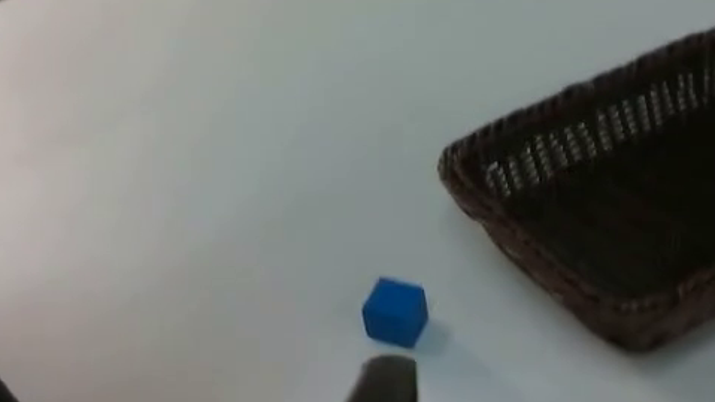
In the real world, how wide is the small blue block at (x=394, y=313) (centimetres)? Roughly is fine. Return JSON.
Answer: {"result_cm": 4}
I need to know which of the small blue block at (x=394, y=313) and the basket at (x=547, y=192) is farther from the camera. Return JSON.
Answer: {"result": "basket"}
